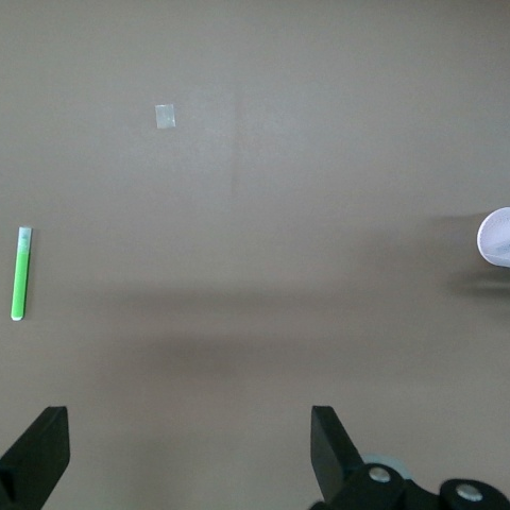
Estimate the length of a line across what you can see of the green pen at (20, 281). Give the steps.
True size ≈ 13.5 cm
Opposite edges: (17, 320), (25, 226)
Size in pixels = √((25 - 17)² + (320 - 226)²) = 94 px
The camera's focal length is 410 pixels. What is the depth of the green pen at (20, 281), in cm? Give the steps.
Distance from the camera = focal length × true size / size in pixels = 410 × 13.5 / 94 = 58.9 cm
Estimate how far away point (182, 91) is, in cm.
53.8
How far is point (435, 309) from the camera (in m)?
0.581
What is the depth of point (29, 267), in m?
0.573
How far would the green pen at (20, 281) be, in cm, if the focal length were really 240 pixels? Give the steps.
Distance from the camera = focal length × true size / size in pixels = 240 × 13.5 / 94 = 34.5 cm
